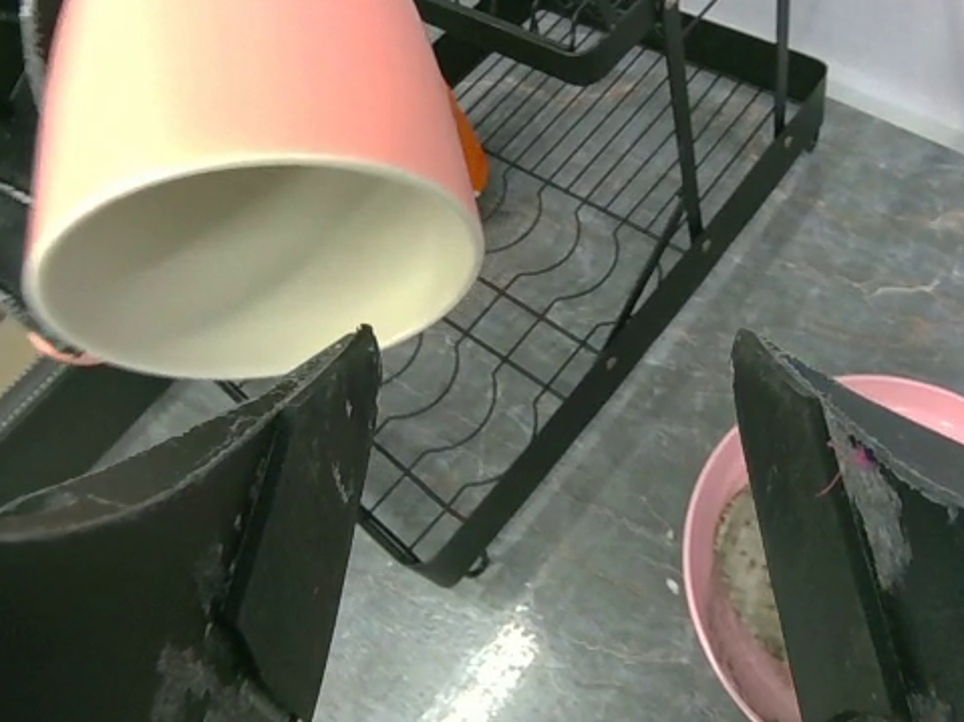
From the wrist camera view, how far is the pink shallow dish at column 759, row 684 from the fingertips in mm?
about 309mm
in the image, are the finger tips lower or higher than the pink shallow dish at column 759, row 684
higher
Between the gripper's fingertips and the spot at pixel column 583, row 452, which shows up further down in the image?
the spot at pixel column 583, row 452
